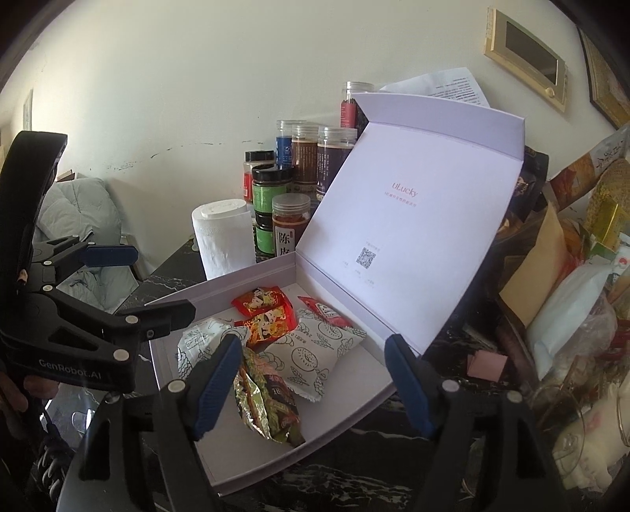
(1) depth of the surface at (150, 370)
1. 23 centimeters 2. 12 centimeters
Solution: 1
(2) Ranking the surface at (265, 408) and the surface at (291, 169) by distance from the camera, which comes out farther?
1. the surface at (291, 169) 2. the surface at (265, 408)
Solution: 1
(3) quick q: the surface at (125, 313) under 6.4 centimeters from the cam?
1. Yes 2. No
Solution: 2
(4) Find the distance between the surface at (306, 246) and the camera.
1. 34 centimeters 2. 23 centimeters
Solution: 1
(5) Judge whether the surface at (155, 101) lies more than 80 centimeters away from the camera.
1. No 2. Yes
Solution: 1
